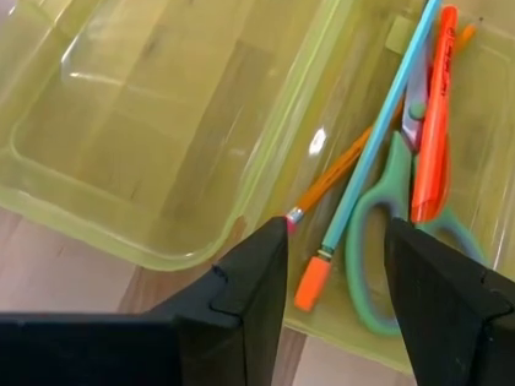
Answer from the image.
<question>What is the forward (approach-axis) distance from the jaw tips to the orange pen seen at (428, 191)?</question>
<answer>about 0.081 m</answer>
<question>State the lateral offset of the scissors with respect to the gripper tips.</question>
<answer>right: 0.030 m</answer>
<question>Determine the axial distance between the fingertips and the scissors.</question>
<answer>about 0.089 m</answer>
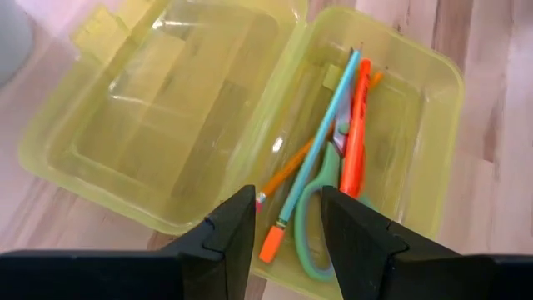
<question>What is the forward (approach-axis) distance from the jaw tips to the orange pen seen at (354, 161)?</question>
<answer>about 0.093 m</answer>
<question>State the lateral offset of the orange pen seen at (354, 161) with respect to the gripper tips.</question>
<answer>right: 0.054 m</answer>
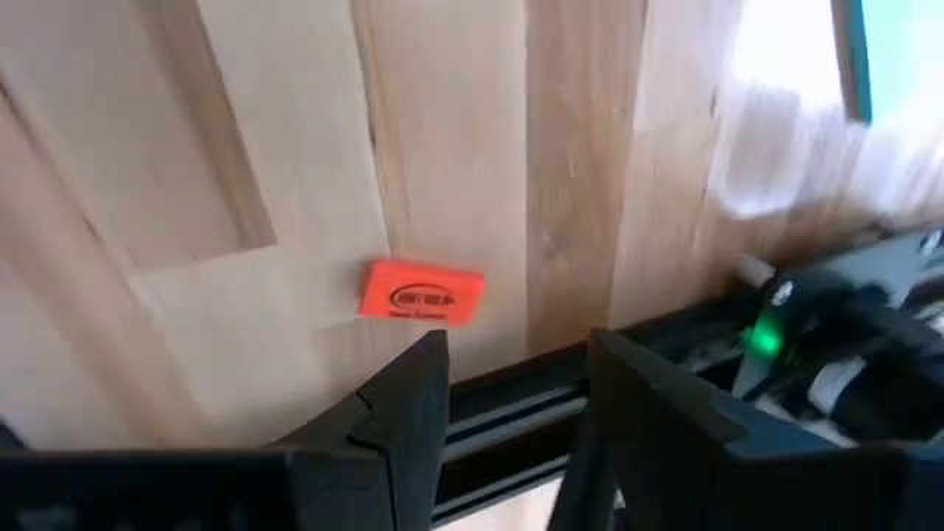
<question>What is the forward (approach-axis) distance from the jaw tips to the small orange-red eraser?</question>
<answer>about 0.067 m</answer>
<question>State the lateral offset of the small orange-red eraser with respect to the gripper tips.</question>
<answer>left: 0.035 m</answer>
